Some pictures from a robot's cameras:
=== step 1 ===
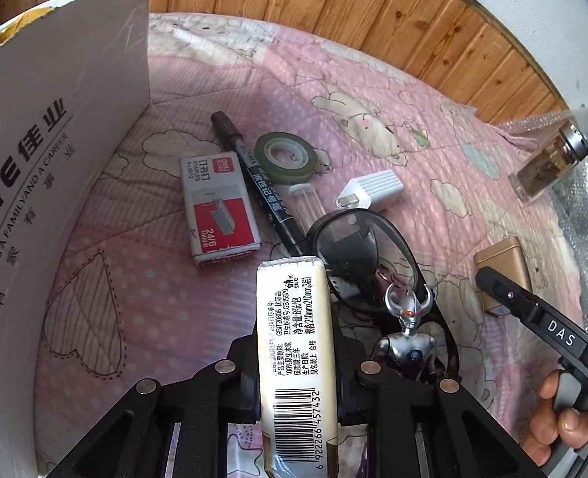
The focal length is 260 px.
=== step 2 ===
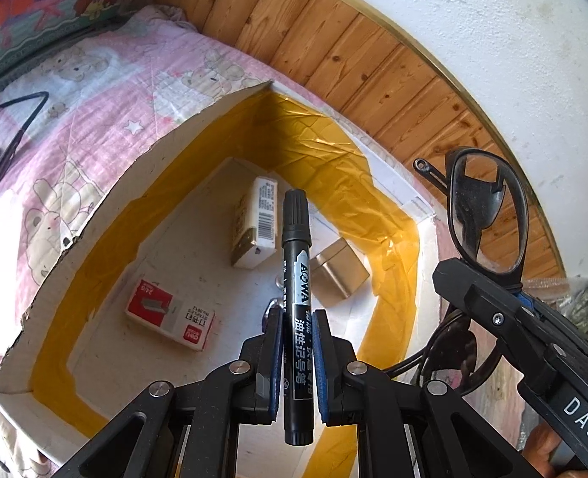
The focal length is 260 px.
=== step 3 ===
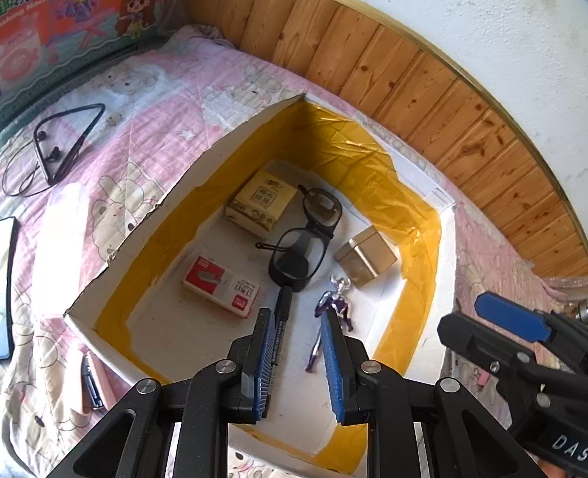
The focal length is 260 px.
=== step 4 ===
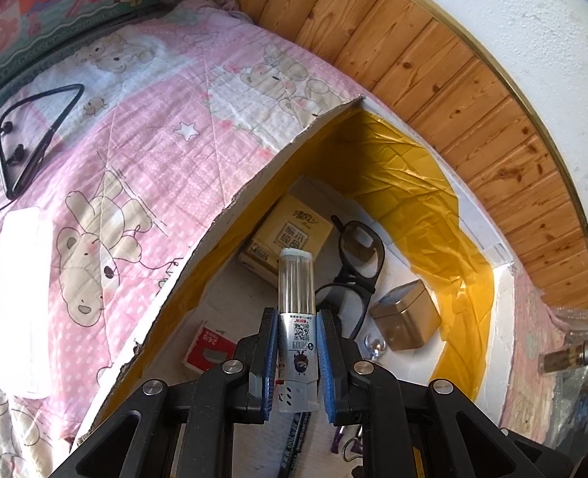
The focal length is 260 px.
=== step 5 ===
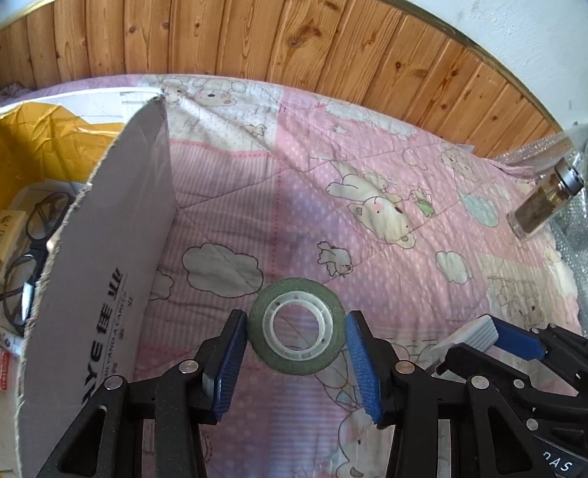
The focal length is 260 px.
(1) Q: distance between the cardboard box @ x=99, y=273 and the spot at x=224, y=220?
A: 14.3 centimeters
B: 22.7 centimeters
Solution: A
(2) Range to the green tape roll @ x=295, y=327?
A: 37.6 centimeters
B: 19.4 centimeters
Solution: B
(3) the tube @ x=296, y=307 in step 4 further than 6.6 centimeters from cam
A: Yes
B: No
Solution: A
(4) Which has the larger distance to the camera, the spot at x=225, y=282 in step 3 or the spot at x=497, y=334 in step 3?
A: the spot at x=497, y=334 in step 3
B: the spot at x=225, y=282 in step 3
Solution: B
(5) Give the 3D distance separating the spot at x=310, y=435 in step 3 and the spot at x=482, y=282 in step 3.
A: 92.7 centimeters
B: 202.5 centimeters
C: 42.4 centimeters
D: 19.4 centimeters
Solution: C
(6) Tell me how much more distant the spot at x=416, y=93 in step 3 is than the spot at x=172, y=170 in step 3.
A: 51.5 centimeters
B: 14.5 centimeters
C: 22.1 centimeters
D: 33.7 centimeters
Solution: B
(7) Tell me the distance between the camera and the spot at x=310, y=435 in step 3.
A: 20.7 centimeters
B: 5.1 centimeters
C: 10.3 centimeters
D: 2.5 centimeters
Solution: A
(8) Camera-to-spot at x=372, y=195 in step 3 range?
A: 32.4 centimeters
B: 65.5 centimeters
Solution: A
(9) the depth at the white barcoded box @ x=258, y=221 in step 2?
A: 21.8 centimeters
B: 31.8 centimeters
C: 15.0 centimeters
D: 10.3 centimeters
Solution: A
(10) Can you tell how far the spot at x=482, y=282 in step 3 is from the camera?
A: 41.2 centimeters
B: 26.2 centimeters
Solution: A
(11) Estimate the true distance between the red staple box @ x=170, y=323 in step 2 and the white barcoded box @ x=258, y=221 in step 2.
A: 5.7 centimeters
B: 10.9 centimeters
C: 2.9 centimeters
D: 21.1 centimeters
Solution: B
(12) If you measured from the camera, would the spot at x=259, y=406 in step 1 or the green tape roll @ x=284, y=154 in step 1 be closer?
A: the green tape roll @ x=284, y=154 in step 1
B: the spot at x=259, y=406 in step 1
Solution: B
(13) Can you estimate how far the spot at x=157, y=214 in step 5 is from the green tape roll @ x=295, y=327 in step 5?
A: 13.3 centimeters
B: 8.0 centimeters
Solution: A
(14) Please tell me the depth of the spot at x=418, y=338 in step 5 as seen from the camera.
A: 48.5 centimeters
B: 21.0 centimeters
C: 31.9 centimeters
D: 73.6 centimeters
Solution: B
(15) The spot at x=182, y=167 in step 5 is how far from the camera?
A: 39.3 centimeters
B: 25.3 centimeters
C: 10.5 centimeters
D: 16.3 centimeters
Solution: B
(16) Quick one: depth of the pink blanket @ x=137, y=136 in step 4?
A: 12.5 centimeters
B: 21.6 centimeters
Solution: B
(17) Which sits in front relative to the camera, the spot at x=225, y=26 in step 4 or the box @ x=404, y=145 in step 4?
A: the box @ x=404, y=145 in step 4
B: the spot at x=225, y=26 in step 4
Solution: A
